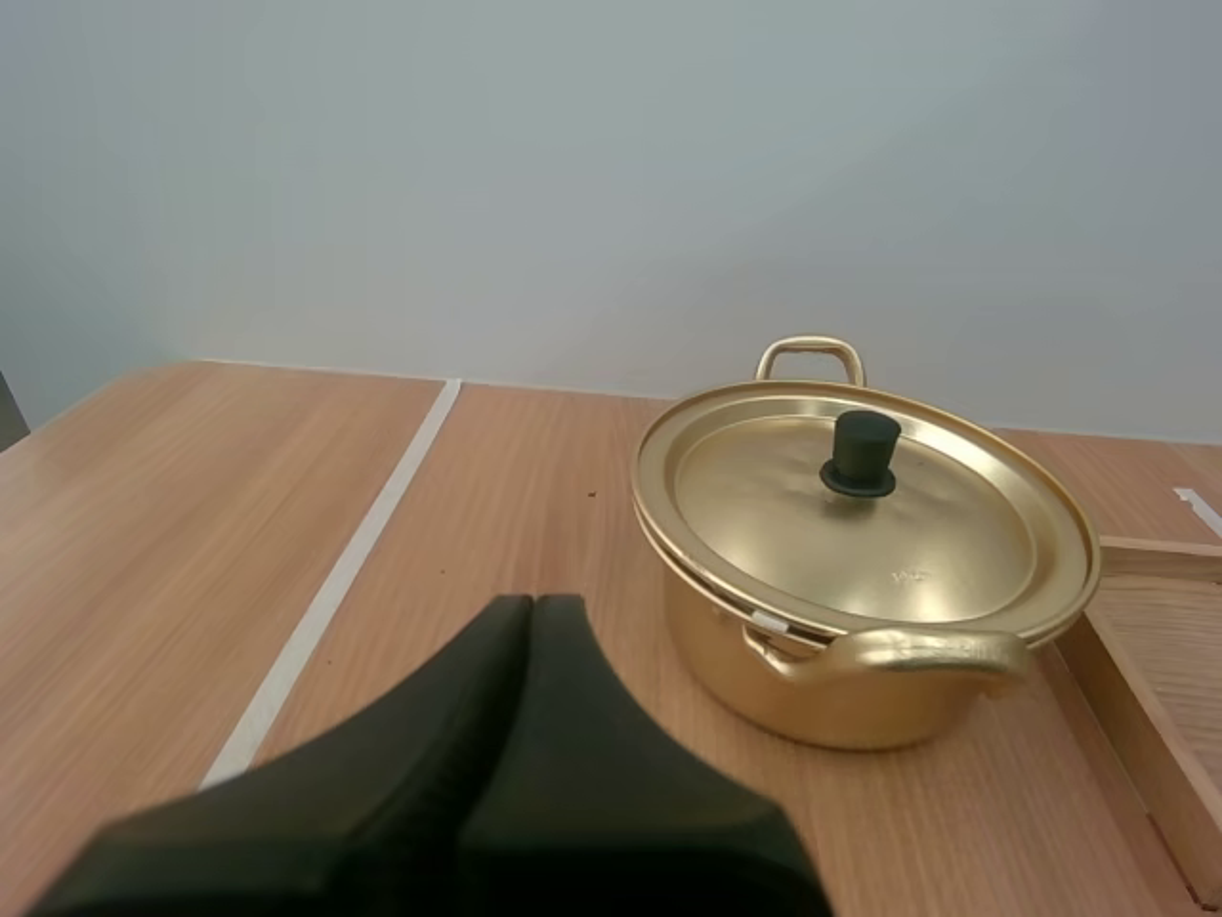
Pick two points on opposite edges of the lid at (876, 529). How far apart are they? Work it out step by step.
Physical size ≈ 16.7 cm
Edge pixels: (676, 406), (1050, 636)
Apparent size = √((1050 − 676)² + (636 − 406)²) = 439 px
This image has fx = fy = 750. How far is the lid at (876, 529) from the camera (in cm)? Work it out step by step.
Depth = focal length × physical size / apparent size = 750 × 16.7 / 439 = 28.5 cm
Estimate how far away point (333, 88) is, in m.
0.410
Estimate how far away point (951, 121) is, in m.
0.394
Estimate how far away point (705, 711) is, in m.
0.280
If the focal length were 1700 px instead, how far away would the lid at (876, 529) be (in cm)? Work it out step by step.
Depth = focal length × physical size / apparent size = 1700 × 16.7 / 439 = 64.7 cm
